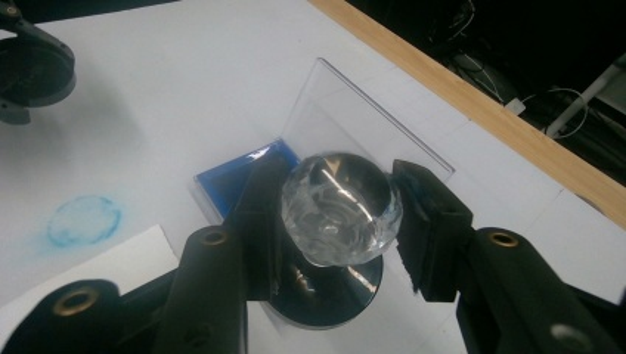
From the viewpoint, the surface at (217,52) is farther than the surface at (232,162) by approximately 5 in.
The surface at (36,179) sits 10 in from the camera.
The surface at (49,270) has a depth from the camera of 9 in.
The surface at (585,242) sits 12 in from the camera.
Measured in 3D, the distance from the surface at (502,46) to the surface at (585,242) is 67 in.
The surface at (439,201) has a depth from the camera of 3 in.
